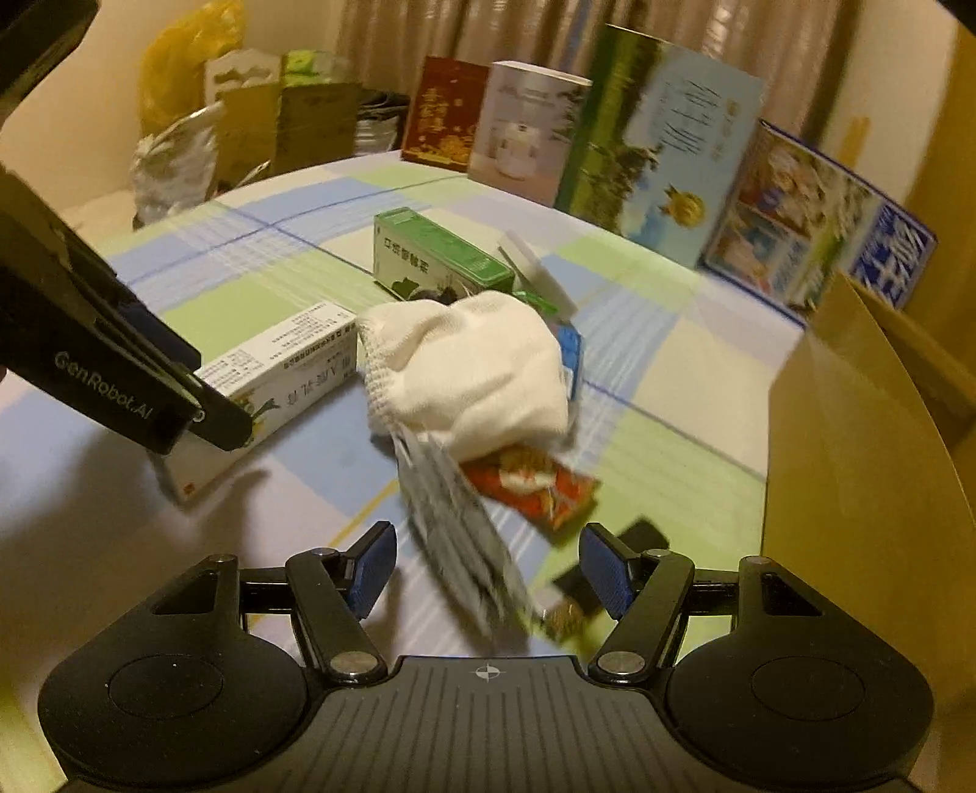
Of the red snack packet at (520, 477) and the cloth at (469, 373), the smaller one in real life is the red snack packet.
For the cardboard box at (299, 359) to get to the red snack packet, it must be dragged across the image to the right.
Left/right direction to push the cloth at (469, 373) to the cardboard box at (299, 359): left.
